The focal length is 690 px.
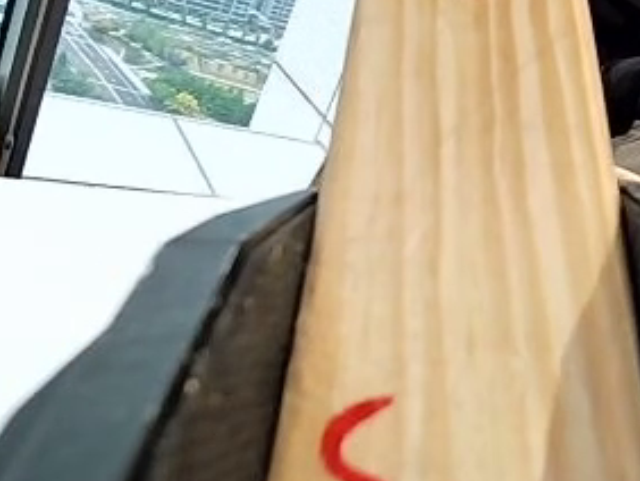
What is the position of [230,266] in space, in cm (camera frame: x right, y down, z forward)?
(-0.9, 0.2, 7.5)

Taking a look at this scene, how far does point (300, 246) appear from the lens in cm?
8.9

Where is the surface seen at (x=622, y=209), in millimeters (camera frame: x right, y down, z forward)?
(41, -4, 88)

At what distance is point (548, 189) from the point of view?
0.296ft

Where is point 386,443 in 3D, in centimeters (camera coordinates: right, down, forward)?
(0.7, 2.2, 7.7)

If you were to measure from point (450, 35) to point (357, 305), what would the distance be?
0.162 feet

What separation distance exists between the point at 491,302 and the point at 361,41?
49mm

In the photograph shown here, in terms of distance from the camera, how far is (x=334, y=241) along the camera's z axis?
9.0cm

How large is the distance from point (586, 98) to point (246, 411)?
0.214ft

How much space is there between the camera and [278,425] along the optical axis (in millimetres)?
83

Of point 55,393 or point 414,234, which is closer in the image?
point 55,393

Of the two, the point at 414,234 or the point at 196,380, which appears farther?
the point at 414,234

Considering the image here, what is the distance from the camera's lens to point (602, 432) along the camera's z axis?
0.07 meters

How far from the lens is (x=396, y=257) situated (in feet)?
0.29

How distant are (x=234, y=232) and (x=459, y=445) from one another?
34 millimetres

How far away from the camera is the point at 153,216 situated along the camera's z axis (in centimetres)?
59.2

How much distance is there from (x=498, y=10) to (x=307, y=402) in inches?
2.76

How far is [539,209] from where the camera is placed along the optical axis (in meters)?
0.09

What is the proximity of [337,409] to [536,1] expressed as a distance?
0.246 ft

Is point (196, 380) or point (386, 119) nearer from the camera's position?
point (196, 380)

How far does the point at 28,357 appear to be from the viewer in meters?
0.43
